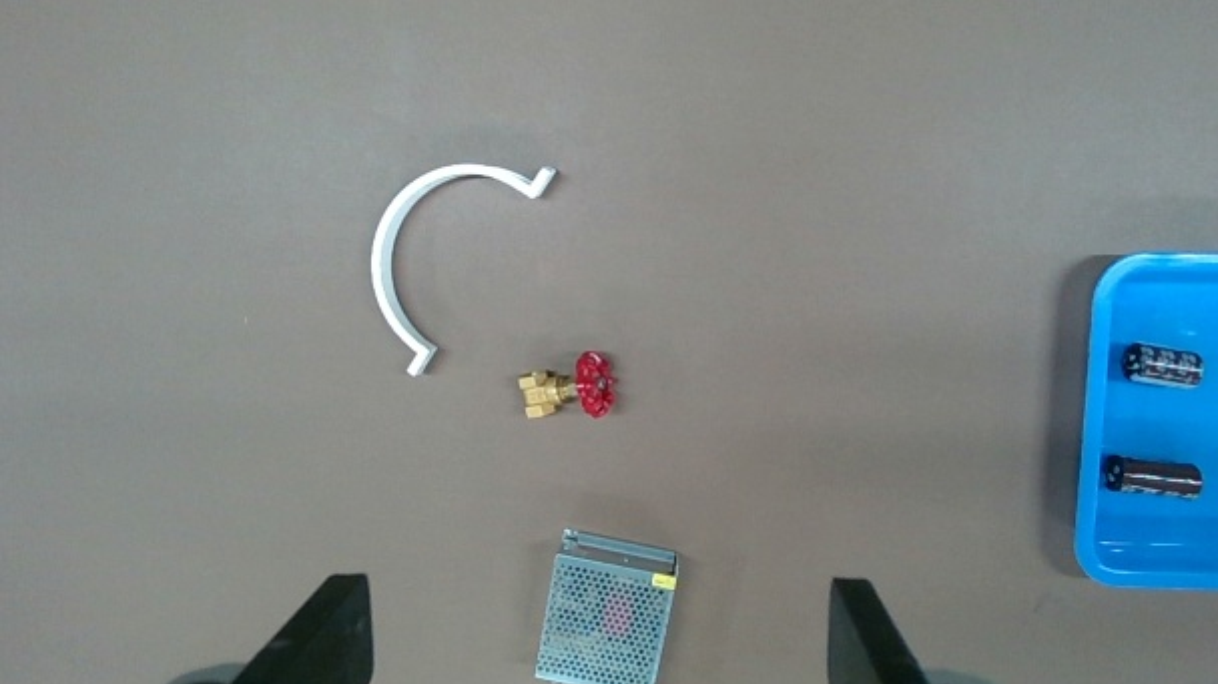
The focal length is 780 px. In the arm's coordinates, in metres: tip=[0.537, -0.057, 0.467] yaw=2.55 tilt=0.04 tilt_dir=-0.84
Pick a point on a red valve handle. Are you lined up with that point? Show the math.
Red valve handle: pixel (594, 384)
Going straight down, the gripper lands at: (662, 358)
Gap right in the picture ≈ -0.051 m
Gap up in the picture ≈ -0.014 m
Picture right, in the arm's axes = (cos(yaw), sin(yaw)) = (cos(2.55), sin(2.55)) = (-0.830, 0.558)
Picture up, in the arm's axes = (-sin(yaw), cos(yaw)) = (-0.558, -0.830)
Move = gap right × picture right + gap up × picture up = -0.051 × (-0.830, 0.558) + (-0.014) × (-0.558, -0.830) = (0.050, -0.017) m
Goal = tip + move = (0.537, -0.057) + (0.050, -0.017) = (0.587, -0.074) m
Length of the move = √(0.050² + (-0.017)²) = 0.053 m
Lined up (within 0.02 m)? 0.053 ≥ 0.02, so no
